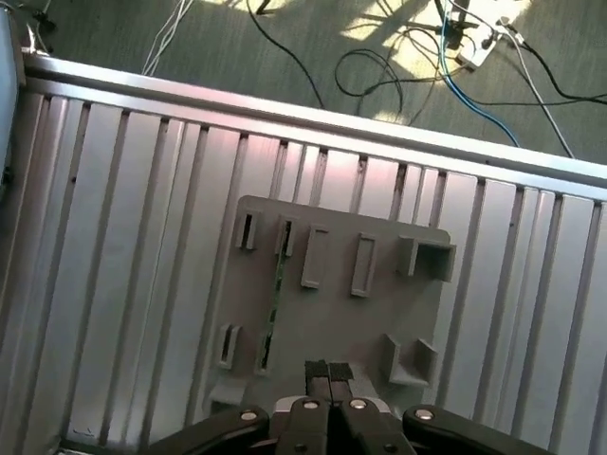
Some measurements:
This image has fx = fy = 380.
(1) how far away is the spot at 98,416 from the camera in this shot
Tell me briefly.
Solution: About 36.2 centimeters.
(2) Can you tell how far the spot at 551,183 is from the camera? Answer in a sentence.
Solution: It's roughly 36.8 centimeters from the lens.
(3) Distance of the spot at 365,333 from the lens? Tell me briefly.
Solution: Close to 35.9 centimeters.
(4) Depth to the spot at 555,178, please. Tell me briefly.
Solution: Around 36.8 centimeters.
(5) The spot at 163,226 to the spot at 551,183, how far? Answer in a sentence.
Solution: They're about 38.5 centimeters apart.
